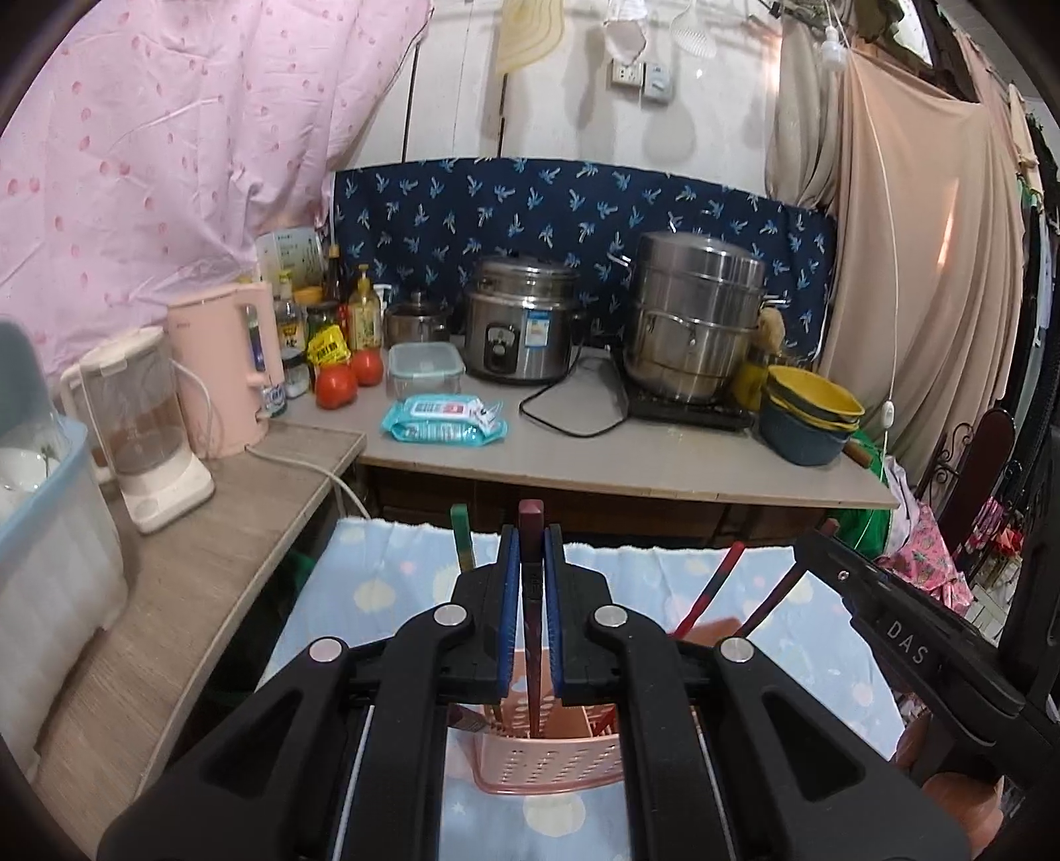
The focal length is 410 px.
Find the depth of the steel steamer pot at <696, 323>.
~69.5 centimetres.
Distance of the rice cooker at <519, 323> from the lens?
~80.0 centimetres.
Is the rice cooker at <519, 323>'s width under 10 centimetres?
No.
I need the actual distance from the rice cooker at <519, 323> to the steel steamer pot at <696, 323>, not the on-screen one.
~34.6 centimetres.
